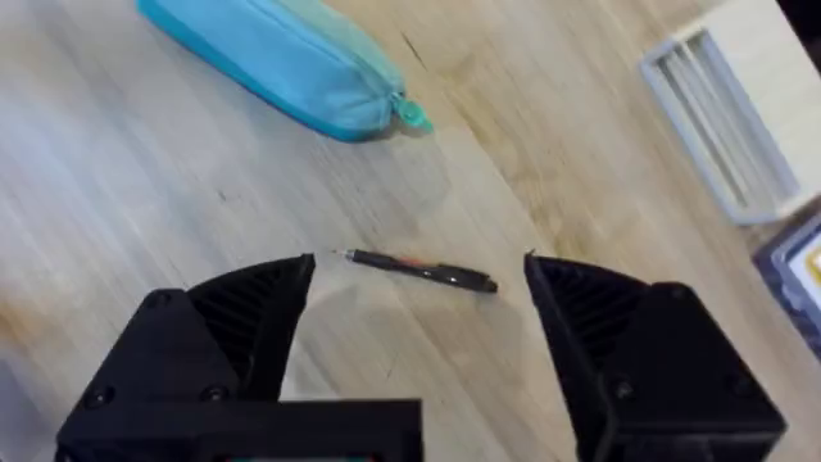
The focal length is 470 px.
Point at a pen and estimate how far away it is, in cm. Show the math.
Position in the image: (421, 271)
Edges: (346, 250), (497, 286)
Span in the image = √((497 − 346)² + (286 − 250)²) = 155 px
Real span ≈ 13.3 cm
Depth = focal length × real span ÷ span in the image = 470 × 13.3 ÷ 155 = 40.3 cm
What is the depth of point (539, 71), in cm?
44.2
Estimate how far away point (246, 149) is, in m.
0.397
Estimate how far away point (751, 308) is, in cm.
45.0
